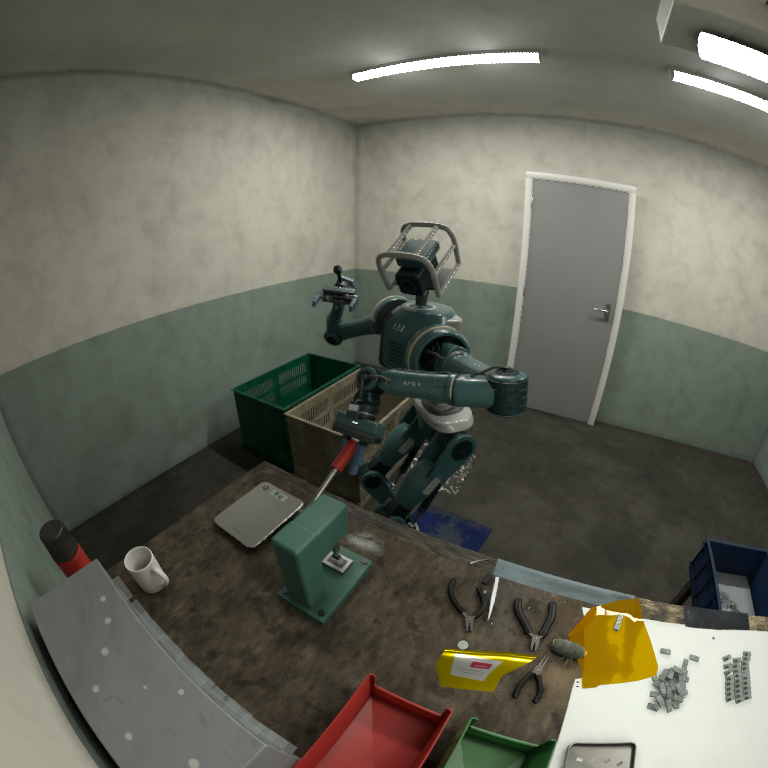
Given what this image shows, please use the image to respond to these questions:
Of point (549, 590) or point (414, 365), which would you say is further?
point (414, 365)

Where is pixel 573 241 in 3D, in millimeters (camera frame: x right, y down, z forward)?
(1486, -1118, 2358)

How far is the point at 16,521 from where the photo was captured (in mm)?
526

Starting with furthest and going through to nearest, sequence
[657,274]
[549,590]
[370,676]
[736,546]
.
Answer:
1. [657,274]
2. [736,546]
3. [549,590]
4. [370,676]

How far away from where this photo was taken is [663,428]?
8.252ft

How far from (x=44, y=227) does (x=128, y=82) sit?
0.960 meters

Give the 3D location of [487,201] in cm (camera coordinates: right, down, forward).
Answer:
(88.5, -156.0, 267.3)

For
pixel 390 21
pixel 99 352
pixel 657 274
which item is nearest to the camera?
pixel 390 21

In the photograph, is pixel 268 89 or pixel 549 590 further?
pixel 268 89

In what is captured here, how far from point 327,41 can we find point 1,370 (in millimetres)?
2399

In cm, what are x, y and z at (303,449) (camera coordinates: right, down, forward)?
(-47.3, 38.5, 202.4)

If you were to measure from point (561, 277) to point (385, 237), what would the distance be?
170.5 cm

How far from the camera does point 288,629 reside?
0.607 m

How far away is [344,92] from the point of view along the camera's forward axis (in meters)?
2.030

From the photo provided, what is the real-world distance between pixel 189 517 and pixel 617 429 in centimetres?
323.7

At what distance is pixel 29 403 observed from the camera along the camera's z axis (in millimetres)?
1203

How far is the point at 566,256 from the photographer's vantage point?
2.433 m

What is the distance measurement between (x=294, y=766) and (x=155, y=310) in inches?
88.44

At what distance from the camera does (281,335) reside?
2897 millimetres

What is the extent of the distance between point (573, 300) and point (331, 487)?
2.302 m

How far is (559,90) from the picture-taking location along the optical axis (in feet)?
5.194

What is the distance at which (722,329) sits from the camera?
6.444 feet
